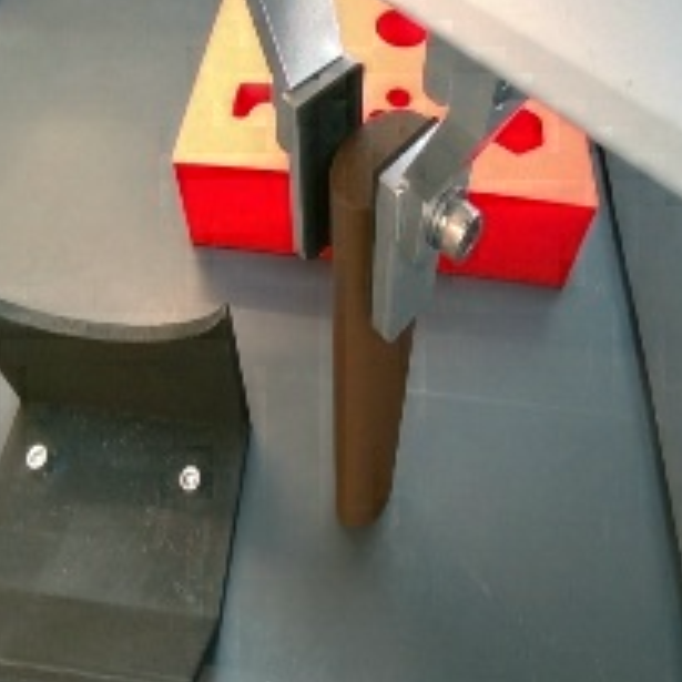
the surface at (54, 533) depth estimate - 23.1 cm
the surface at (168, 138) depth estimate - 36.3 cm
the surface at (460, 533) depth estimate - 24.3 cm
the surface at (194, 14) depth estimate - 43.1 cm
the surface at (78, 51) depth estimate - 40.6 cm
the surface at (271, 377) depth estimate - 27.9 cm
